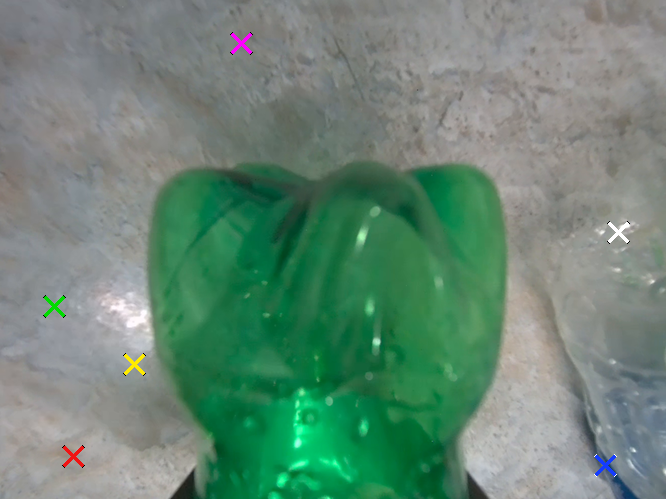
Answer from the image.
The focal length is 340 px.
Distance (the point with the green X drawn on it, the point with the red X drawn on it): 45 mm
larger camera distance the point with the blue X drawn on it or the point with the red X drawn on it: the point with the blue X drawn on it
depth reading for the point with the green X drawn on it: 91 mm
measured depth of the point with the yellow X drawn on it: 98 mm
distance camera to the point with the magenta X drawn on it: 91 mm
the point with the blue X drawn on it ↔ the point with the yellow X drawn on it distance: 166 mm
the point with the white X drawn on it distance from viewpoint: 127 mm
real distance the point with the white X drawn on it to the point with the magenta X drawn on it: 139 mm
